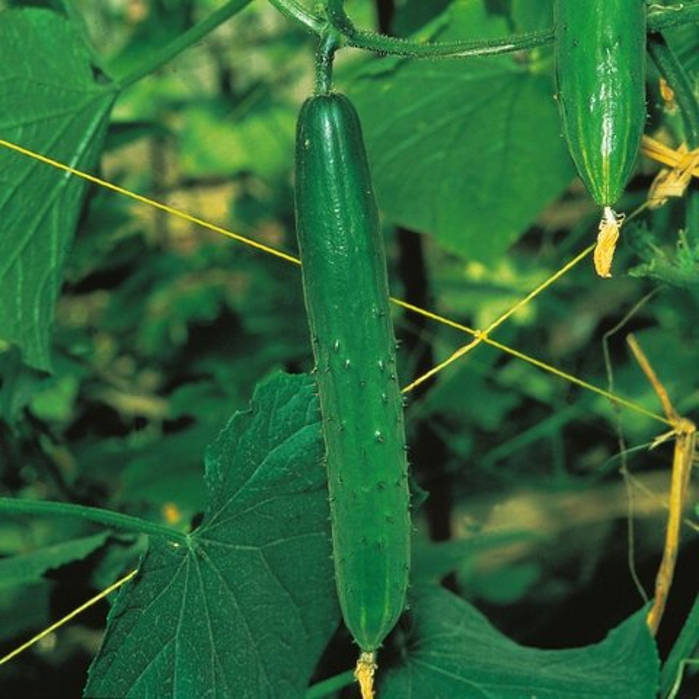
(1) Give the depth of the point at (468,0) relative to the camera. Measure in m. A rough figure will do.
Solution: 0.97 metres
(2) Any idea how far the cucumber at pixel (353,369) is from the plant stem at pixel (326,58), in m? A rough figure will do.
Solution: 0.12 metres
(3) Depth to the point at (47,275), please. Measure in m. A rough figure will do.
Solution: 0.90 metres
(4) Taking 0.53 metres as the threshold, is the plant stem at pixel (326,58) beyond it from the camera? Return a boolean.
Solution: true
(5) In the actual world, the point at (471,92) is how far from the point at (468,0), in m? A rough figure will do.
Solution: 0.07 metres
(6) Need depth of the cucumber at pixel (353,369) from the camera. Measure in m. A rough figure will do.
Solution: 0.69 metres
